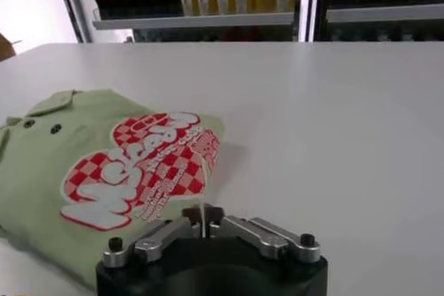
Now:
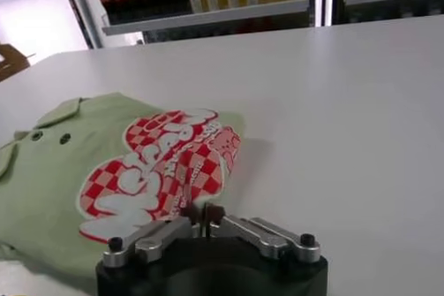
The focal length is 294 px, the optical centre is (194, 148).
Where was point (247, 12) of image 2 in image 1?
[236, 20]
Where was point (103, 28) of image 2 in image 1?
[94, 22]
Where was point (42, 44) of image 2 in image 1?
[30, 32]
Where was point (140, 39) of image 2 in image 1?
[130, 36]
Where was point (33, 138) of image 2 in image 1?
[24, 125]
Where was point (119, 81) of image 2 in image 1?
[108, 77]
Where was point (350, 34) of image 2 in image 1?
[325, 52]
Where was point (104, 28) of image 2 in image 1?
[95, 22]
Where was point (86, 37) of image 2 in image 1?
[76, 29]
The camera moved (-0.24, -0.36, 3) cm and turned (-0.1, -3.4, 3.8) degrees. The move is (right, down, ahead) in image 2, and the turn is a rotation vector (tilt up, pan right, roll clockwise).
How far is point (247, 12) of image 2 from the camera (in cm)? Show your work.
Match in image 1: (236, 20)
Lens distortion: small
Corrected for the turn = (236, 20) rotated by (0.1, 3.4, -3.8) degrees = (245, 15)
Shift in y = 15 - 12 = 3 px, too small to triangulate
Depth ≈ 103.2 cm
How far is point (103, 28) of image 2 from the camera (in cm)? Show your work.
Match in image 1: (94, 22)
Lens distortion: small
Corrected for the turn = (94, 22) rotated by (0.1, 3.4, -3.8) degrees = (105, 30)
Shift in x = 105 - 103 = 2 px, too small to triangulate
Depth ≈ 133.9 cm
